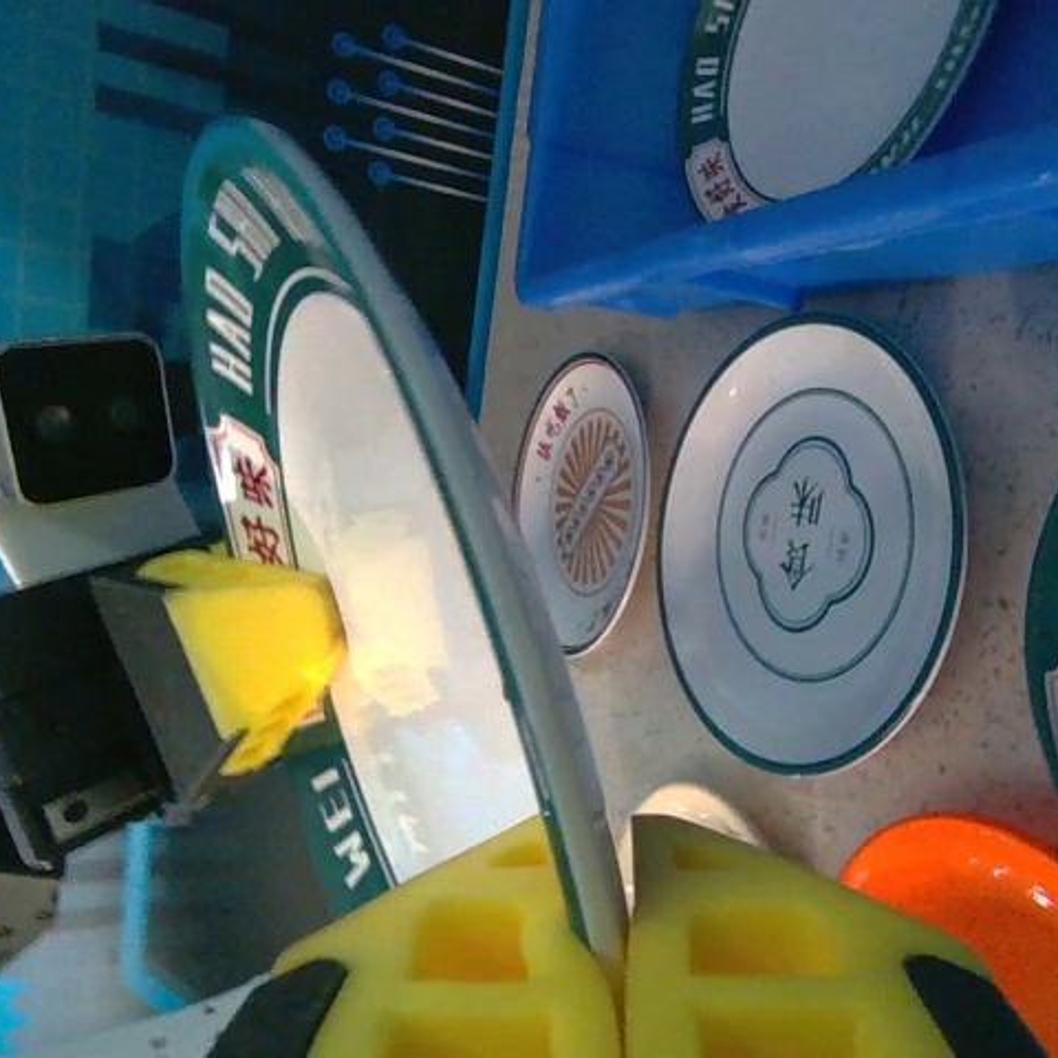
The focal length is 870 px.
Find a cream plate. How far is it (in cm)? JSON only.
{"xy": [814, 538], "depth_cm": 34.3}
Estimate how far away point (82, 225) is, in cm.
63.0
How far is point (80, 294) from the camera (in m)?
0.637
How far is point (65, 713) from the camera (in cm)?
20.8
